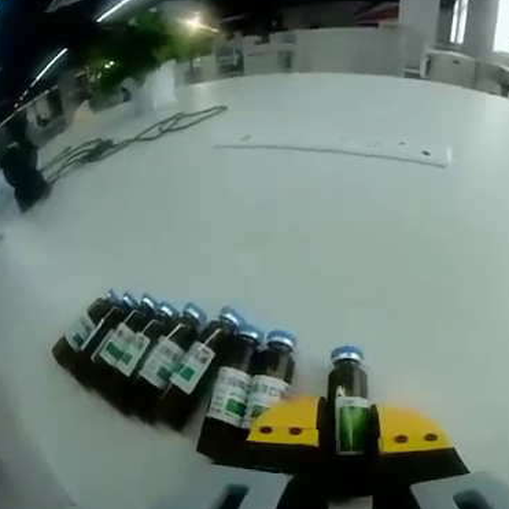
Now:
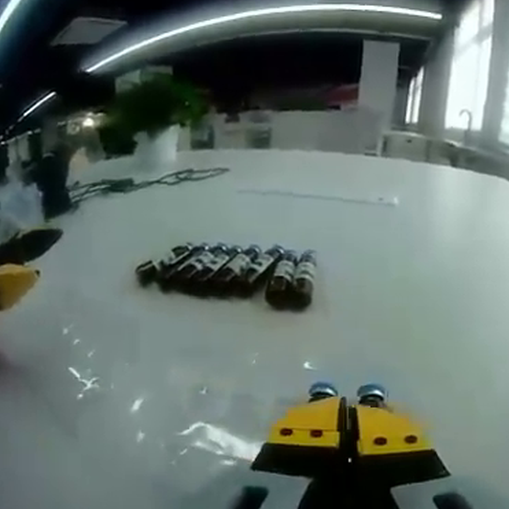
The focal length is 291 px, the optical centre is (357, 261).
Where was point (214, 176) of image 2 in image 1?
[204, 120]
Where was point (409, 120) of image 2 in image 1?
[454, 39]
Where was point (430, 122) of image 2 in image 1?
[478, 44]
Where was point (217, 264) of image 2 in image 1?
[127, 357]
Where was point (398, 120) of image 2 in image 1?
[443, 39]
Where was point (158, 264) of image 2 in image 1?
[71, 337]
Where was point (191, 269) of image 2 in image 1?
[99, 362]
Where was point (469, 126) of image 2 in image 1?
out of view
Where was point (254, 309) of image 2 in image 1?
[184, 455]
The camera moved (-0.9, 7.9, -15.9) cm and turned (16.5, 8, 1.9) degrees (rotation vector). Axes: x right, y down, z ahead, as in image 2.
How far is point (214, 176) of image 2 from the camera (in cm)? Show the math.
In image 1: (204, 120)
Lens distortion: too large to triangulate
Estimated depth: about 59.6 cm
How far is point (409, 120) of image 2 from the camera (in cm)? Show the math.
In image 1: (454, 39)
Lens distortion: too large to triangulate
Estimated depth: about 457.0 cm
